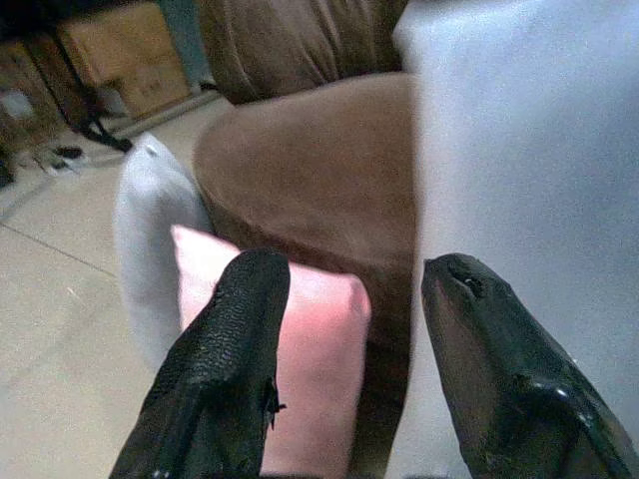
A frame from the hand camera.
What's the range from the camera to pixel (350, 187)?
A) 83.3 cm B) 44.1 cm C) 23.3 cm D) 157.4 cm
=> B
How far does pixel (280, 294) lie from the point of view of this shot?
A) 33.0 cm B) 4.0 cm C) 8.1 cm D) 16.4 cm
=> C
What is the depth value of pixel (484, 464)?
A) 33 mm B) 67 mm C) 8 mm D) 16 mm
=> B
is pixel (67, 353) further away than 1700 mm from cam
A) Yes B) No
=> B
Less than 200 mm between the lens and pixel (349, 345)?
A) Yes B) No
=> B
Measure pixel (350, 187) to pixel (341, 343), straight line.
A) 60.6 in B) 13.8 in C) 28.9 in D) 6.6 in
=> D
